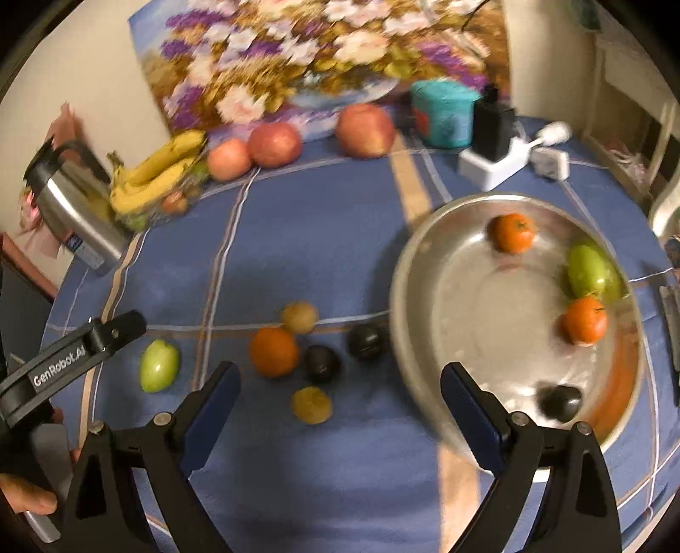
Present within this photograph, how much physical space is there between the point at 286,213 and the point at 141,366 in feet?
0.725

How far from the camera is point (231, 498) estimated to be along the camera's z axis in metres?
0.142

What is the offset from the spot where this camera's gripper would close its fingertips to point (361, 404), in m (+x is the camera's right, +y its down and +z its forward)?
(0.014, 0.040, 0.038)

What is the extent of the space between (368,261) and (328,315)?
59 millimetres

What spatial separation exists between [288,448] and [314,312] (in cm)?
10.4

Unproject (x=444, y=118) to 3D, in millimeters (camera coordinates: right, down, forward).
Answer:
(134, -220, 256)

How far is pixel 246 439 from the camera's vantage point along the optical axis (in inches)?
6.58

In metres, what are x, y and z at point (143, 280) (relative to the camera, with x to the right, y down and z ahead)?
(-0.270, -0.016, 0.287)

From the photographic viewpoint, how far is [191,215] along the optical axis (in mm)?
332

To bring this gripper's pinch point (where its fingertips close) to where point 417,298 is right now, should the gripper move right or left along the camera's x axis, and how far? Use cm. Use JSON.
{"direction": "right", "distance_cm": 5.6}

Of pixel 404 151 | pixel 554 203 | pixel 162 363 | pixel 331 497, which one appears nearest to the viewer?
pixel 331 497

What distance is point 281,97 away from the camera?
0.310 meters

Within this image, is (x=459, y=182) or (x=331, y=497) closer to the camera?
(x=331, y=497)

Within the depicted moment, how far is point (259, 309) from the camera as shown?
0.731 ft

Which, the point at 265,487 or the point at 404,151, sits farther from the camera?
the point at 404,151

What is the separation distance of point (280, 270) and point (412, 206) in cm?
14.2

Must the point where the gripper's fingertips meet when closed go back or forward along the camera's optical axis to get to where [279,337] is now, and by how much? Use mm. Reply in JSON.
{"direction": "forward", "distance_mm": 47}

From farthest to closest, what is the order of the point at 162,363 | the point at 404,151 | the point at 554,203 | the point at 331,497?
the point at 404,151
the point at 554,203
the point at 162,363
the point at 331,497

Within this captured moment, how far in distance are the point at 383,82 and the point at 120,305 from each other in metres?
0.502

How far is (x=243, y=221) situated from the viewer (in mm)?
290

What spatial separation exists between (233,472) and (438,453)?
0.151 metres

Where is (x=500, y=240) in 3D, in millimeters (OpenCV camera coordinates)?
(145, -46, 198)

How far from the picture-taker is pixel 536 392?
5.53 inches

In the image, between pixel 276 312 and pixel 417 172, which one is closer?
pixel 276 312

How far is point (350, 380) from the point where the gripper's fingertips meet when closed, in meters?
0.055

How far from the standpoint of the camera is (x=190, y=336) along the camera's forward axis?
224 mm

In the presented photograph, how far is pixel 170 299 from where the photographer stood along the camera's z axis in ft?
0.838
